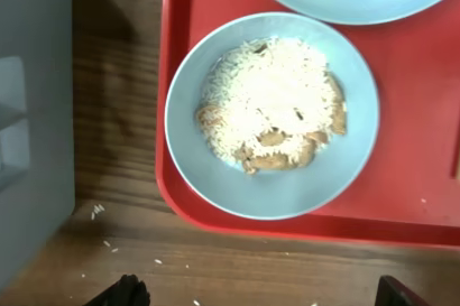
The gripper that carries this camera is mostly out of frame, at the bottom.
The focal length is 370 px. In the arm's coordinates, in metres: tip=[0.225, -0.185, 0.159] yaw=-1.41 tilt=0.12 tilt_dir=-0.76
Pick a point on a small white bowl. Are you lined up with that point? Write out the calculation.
Small white bowl: pixel (273, 116)
Spot straight below the gripper: (237, 128)
Offset right in the picture ≈ 0.023 m
Offset up in the picture ≈ 0.009 m
Picture right, in the arm's axes = (cos(yaw), sin(yaw)) = (cos(-1.41), sin(-1.41)) = (0.160, -0.987)
Picture up, in the arm's axes = (-sin(yaw), cos(yaw)) = (0.987, 0.160)
Move = offset right * picture right + offset up * picture up = 0.023 * (0.160, -0.987) + 0.009 * (0.987, 0.160) = (0.013, -0.021) m
New position = tip + move = (0.225, -0.185) + (0.013, -0.021) = (0.238, -0.206) m
Length of the move = sqrt(0.013^2 + (-0.021)^2) = 0.025 m
Lined up (within 0.02 m)? 0.025 >= 0.02, so no
